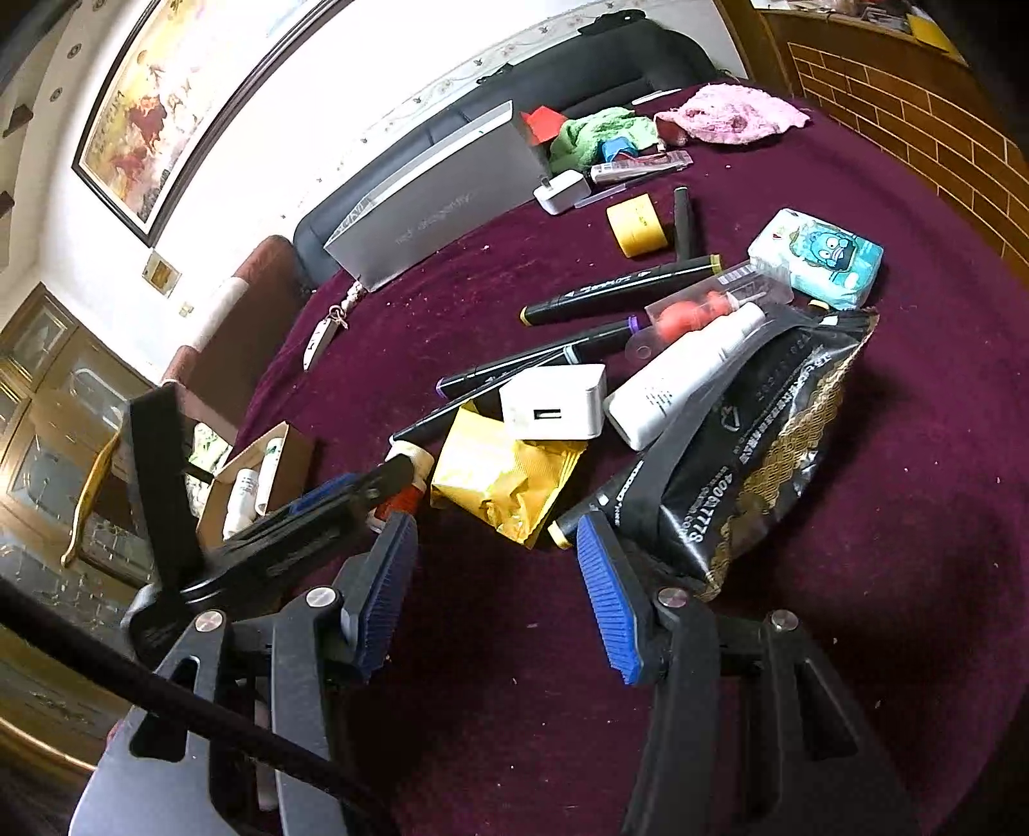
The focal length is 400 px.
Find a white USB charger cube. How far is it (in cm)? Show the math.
Location: (548, 402)
Opposite edges: (501, 406), (601, 401)
Apparent size = √((601 - 501)² + (406 - 401)²) = 100 px
True size ≈ 4.5 cm
Depth = focal length · true size / apparent size = 400 · 4.5 / 100 = 18.0 cm
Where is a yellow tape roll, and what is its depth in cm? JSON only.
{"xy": [634, 222], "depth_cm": 22.8}
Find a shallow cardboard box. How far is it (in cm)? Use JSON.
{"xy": [294, 462], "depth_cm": 33.9}
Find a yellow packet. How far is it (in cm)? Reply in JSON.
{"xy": [501, 480], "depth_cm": 19.1}
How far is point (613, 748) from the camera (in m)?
0.11
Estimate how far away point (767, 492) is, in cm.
10.9
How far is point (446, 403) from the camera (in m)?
0.28
